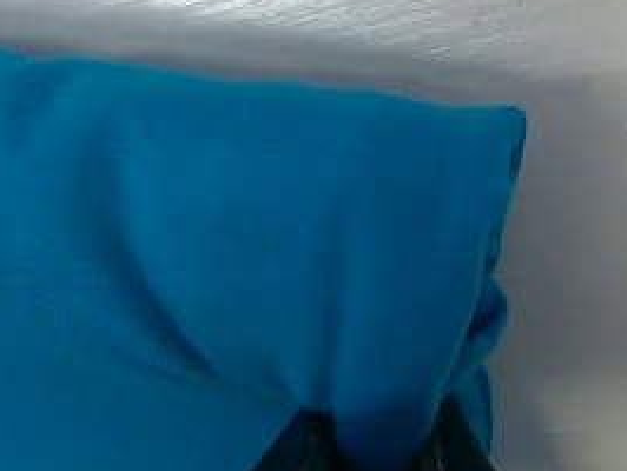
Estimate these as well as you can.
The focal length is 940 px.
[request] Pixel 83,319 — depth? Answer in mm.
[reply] about 147 mm
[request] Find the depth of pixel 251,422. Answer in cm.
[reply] about 14.6 cm
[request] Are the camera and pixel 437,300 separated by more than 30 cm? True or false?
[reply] false
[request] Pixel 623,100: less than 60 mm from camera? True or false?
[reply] false
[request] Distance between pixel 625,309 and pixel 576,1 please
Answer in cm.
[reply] about 5.0 cm
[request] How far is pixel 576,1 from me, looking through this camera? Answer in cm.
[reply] about 13.4 cm
